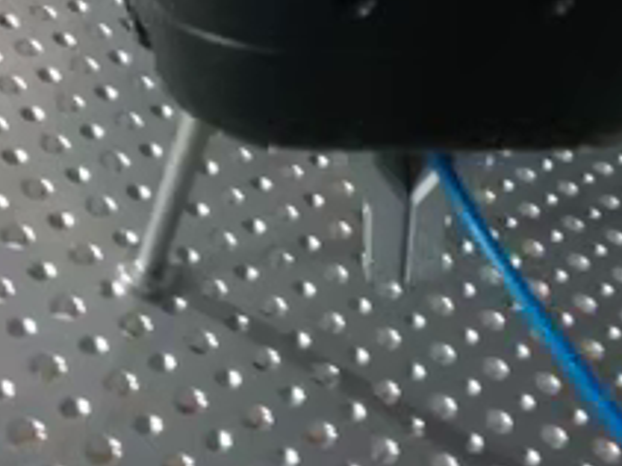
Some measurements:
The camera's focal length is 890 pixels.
Depth of the upright post located at (169, 204) from the viewer?
1. 18.9 inches 2. 5.3 inches 3. 2.8 inches 4. 10.0 inches
Answer: 4
Depth of pixel (502, 387) from the viewer?
1. 23.3 inches 2. 11.9 inches 3. 6.1 inches 4. 45.6 inches
Answer: 2
Depth of pixel (196, 157) from the viewer?
1. 3.1 inches 2. 9.4 inches 3. 4.5 inches 4. 6.5 inches
Answer: 2
Depth of pixel (585, 216) from the viewer?
1. 9.0 inches 2. 14.5 inches
Answer: 2
